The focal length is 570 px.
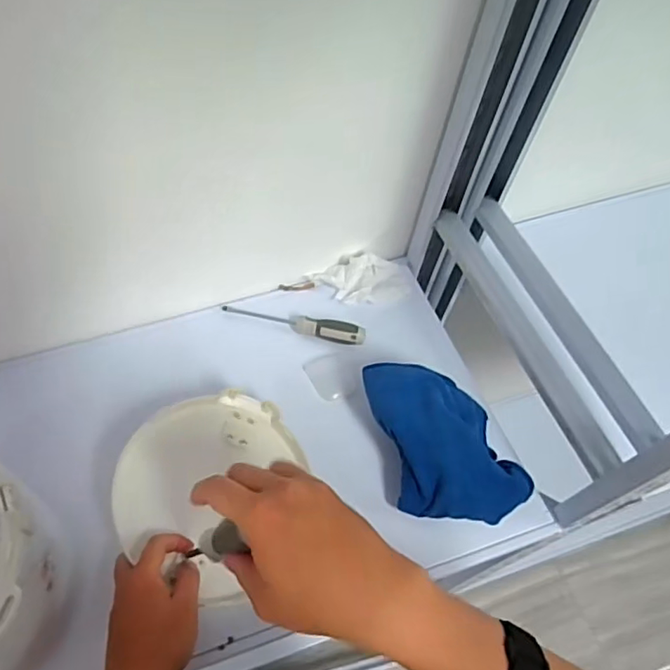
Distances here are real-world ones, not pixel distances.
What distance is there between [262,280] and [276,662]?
102.0 centimetres

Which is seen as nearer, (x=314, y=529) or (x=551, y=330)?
(x=314, y=529)

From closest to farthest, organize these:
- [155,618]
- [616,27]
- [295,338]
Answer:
[155,618]
[295,338]
[616,27]

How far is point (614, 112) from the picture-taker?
2.948 feet

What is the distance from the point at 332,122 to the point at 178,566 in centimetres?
51.1

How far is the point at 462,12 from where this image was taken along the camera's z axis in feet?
1.82

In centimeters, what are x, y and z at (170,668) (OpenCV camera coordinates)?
(-13.4, 27.2, 44.2)

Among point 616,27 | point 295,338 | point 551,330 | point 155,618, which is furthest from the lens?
point 616,27

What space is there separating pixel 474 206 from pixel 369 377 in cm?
26.9

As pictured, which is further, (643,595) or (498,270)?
(643,595)

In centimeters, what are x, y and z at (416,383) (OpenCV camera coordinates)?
(8.7, 5.4, 63.3)

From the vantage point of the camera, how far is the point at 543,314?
2.213 ft

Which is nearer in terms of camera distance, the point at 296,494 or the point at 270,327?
the point at 296,494

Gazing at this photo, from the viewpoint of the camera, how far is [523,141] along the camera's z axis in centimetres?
67.3

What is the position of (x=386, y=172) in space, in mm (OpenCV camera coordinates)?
(61, -199, 715)

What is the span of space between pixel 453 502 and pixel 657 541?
1449mm

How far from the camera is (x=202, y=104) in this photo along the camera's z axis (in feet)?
2.21

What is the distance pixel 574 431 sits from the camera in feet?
1.98

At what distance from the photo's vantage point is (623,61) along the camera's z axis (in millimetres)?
849

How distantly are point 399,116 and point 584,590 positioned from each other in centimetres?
141.7

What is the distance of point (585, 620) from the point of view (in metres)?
1.51

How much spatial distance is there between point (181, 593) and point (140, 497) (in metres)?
0.10

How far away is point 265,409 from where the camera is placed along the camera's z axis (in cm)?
63.6
